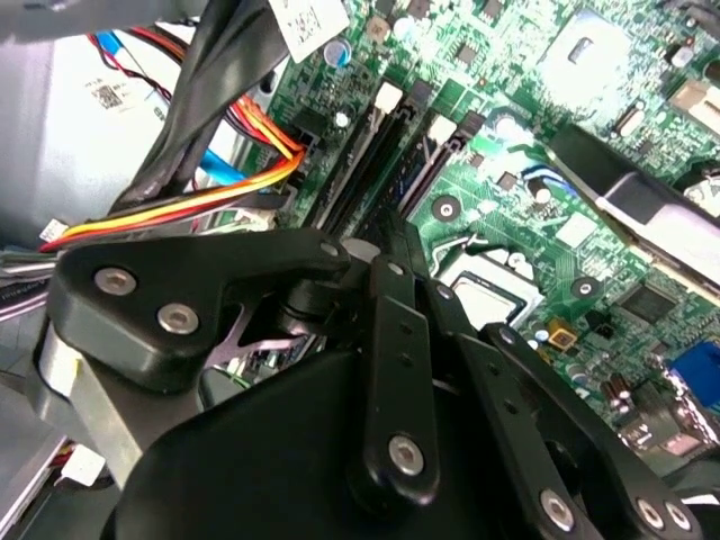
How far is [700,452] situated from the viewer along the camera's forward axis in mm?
180

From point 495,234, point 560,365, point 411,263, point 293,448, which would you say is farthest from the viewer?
point 560,365

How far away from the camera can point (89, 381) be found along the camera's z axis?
0.237ft

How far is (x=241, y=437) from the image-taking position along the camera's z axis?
0.06m

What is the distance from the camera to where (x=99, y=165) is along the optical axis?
0.660 ft

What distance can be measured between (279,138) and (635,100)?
12.5 cm

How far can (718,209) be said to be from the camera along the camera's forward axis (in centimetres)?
16.8

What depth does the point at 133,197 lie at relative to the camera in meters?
0.13

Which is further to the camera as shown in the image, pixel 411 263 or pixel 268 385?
pixel 411 263

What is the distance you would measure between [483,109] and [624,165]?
0.07 m

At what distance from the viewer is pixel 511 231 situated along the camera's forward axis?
186mm

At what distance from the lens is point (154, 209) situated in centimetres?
13.3

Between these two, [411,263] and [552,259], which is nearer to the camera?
[411,263]

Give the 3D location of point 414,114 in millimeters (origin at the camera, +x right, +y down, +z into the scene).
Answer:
(18, -50, 147)

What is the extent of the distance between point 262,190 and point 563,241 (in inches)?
4.91

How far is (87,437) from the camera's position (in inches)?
3.24

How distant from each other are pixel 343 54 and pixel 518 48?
0.06 meters

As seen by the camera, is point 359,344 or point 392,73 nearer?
point 359,344

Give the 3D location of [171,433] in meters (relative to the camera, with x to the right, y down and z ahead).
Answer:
(-0.026, 0.023, 0.061)

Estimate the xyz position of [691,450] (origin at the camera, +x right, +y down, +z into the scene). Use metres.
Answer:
(0.152, 0.084, 0.201)

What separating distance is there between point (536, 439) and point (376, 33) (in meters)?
0.13

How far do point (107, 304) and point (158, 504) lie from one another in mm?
33

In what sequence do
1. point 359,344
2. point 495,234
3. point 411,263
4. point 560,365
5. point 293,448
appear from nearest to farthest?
point 293,448, point 359,344, point 411,263, point 495,234, point 560,365
